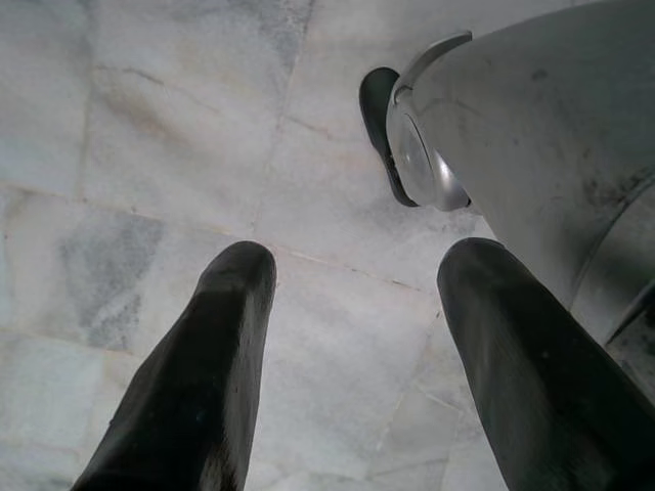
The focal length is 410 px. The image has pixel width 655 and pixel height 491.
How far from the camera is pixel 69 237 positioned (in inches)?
24.53

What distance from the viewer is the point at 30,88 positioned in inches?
22.37

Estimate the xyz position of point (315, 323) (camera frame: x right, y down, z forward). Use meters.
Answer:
(-0.020, 0.124, 0.663)

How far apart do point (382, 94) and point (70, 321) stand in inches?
23.60

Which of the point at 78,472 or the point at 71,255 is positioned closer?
the point at 71,255

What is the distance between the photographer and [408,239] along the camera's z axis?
0.618 meters

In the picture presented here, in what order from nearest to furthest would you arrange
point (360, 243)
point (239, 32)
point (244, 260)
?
point (244, 260), point (239, 32), point (360, 243)

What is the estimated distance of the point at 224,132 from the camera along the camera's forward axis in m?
0.574

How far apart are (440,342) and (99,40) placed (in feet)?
2.164

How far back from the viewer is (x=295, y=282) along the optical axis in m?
0.646

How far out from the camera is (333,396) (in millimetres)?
697

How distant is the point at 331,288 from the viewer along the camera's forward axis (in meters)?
0.647

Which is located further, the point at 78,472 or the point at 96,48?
the point at 78,472

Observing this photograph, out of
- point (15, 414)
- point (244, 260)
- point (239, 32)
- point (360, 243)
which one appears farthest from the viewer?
point (15, 414)

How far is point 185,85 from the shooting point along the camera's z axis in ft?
1.833

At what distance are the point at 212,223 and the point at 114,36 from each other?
0.910 feet

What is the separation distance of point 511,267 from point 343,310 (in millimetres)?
583

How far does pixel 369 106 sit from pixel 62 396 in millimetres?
699

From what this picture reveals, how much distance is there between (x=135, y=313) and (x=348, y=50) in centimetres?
50.7

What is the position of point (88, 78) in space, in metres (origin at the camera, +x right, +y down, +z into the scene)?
(-0.327, -0.229, 0.561)

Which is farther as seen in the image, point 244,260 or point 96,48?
point 96,48

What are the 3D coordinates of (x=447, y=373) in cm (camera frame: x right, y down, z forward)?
(19.7, 21.1, 68.3)

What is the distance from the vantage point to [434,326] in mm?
660
